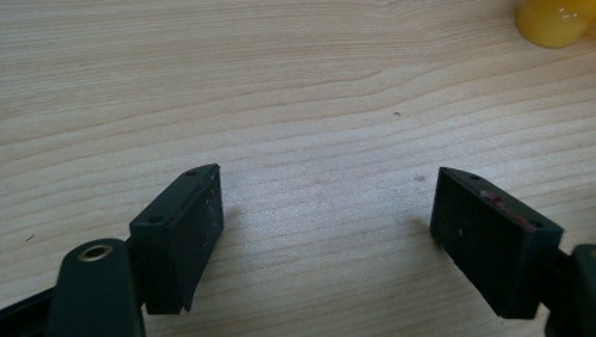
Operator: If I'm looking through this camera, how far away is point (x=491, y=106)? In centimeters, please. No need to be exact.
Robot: Depth: 13cm.
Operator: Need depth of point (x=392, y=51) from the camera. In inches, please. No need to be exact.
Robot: Somewhere near 6in.
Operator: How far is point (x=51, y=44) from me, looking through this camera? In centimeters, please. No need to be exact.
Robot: Maybe 15cm.
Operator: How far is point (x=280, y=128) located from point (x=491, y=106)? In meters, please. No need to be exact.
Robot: Best guess: 0.09m.
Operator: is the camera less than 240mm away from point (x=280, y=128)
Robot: yes
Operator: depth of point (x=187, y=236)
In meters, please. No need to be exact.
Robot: 0.07m from the camera.
